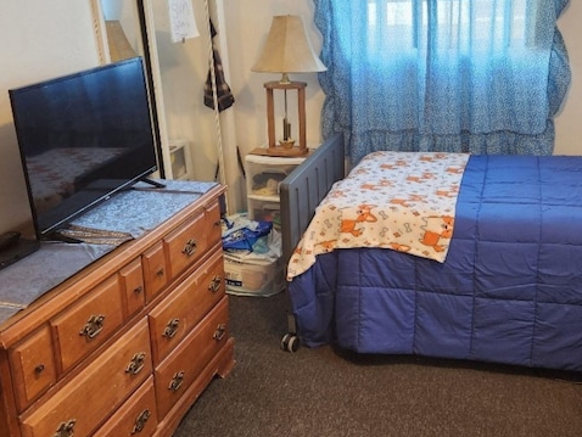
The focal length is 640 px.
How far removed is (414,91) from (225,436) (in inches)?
74.5

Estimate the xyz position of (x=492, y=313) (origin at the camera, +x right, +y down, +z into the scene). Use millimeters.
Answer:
(738, 347, 2345)

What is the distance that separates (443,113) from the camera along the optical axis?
3184 mm

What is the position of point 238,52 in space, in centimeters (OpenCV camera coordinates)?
(-29, -91, 353)

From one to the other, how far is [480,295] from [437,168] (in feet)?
2.46

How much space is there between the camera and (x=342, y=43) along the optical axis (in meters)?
3.23

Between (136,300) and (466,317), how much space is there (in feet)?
3.96

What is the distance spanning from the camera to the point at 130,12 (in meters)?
2.68

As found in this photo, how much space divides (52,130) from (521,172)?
1934 millimetres

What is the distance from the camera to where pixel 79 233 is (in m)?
1.92

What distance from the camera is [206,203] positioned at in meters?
2.24

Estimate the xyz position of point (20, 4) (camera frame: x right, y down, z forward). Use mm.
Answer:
(-853, -676, 2046)

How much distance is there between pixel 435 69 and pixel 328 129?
0.64 m

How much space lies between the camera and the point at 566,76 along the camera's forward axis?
9.86 feet

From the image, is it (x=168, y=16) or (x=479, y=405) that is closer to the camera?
(x=479, y=405)

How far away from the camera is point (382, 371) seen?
2480 millimetres

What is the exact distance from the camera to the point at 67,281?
5.34ft

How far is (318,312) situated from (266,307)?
0.49 metres

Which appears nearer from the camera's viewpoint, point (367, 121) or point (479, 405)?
point (479, 405)

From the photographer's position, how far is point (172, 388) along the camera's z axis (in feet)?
6.97

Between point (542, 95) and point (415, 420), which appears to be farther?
point (542, 95)
